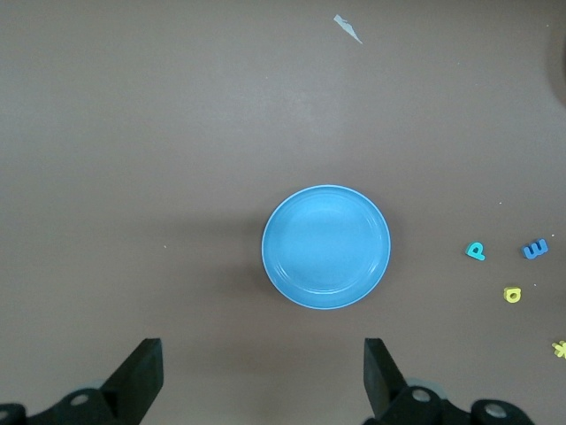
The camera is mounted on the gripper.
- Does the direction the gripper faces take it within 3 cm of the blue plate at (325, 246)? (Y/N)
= N
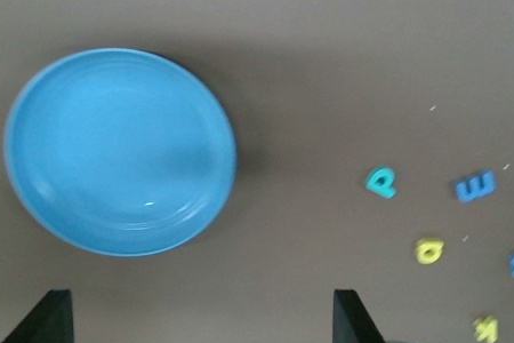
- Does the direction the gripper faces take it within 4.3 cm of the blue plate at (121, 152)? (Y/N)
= N
